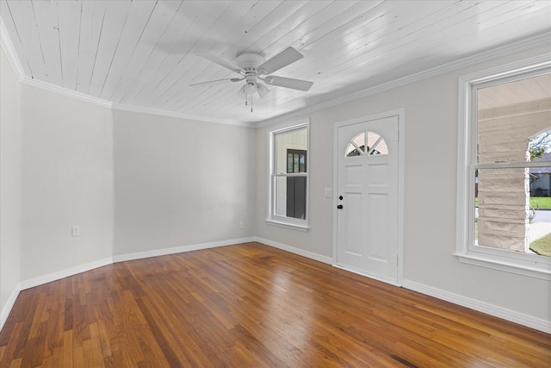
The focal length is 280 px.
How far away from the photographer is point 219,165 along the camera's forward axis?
533cm

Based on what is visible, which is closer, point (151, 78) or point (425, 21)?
point (425, 21)

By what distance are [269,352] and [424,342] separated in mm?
1172

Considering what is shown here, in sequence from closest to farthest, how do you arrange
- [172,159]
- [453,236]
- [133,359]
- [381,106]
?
[133,359]
[453,236]
[381,106]
[172,159]

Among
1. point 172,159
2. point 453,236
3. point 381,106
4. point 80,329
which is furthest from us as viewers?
point 172,159

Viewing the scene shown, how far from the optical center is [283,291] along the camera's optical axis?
3.13 metres

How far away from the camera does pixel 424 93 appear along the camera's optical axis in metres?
3.08

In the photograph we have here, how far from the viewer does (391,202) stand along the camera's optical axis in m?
3.40

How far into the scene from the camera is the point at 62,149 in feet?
11.8

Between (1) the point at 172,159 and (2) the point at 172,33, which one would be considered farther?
(1) the point at 172,159

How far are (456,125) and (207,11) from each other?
8.20 ft

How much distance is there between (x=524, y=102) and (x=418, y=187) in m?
1.16

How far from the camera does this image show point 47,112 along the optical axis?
3438 millimetres

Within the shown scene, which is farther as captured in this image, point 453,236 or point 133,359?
point 453,236

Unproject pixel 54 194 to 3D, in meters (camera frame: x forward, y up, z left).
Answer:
(3.51, -0.13, 2.73)

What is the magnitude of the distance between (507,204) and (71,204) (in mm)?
4892

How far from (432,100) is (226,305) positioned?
2.99 metres

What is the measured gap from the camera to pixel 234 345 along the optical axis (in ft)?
6.94

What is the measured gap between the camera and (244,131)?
565cm

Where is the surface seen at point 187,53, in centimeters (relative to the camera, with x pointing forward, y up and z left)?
(258, 118, 80)

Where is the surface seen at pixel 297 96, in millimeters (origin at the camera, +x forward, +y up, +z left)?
(3891, 1192, -301)

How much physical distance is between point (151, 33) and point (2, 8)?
0.94 m

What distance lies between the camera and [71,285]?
331 cm
